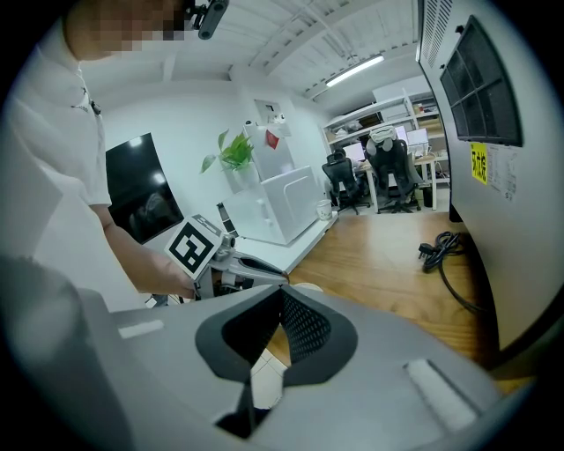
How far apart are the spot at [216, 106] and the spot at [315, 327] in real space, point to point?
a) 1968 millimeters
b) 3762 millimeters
a
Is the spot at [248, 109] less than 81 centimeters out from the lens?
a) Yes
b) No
b
